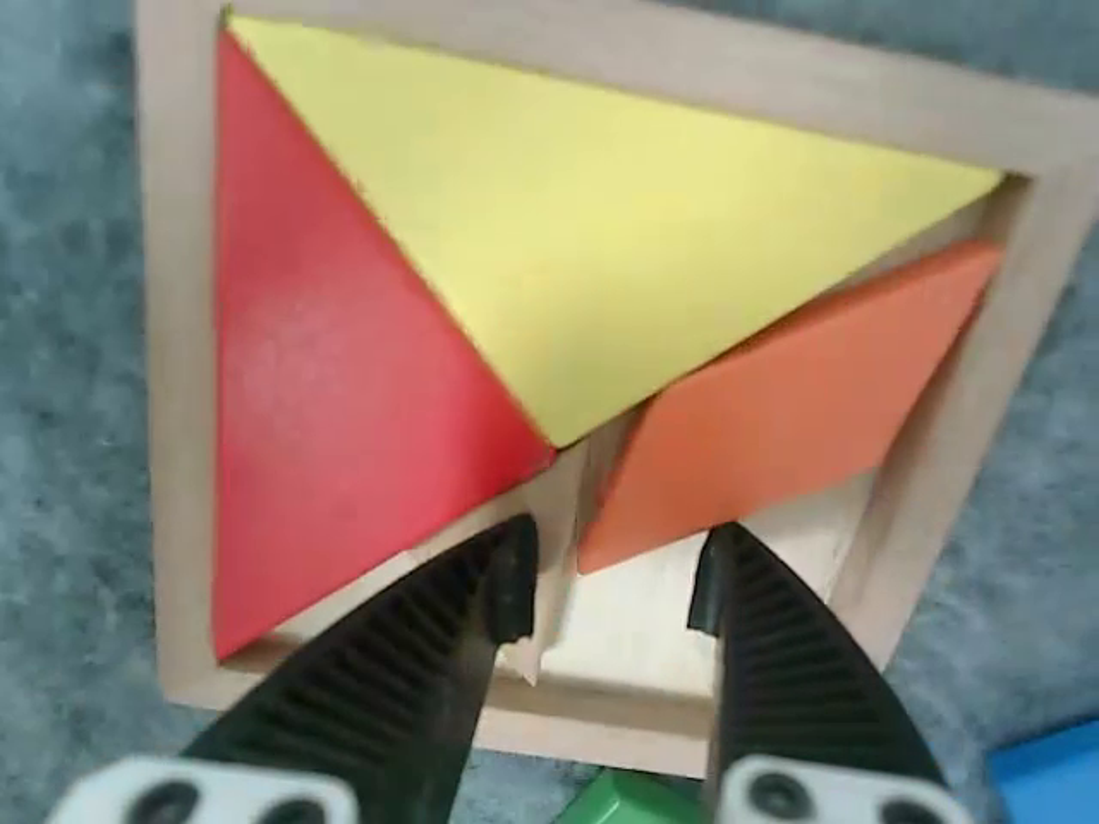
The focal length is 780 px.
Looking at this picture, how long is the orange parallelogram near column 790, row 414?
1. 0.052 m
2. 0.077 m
2
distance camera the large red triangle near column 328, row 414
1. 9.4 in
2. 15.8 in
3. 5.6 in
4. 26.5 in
3
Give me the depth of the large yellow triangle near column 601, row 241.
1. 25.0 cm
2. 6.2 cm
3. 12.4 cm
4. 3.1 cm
3
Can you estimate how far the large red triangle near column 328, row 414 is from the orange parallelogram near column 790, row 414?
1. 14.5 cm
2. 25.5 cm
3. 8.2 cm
3
